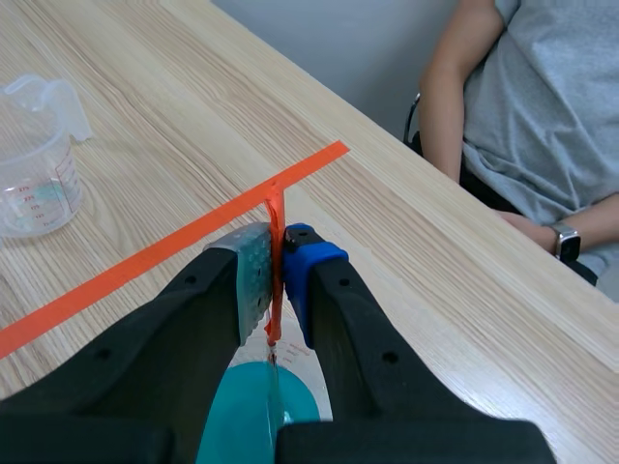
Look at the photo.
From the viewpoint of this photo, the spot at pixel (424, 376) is 0.063 m away.
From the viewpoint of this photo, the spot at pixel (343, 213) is 0.376 m away.
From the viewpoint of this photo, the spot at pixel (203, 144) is 0.400 m away.
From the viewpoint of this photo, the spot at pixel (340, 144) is 0.434 m away.
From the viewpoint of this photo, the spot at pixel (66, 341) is 0.266 m away.
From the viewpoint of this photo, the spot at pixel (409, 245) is 0.366 m away.
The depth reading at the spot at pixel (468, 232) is 0.388 m.
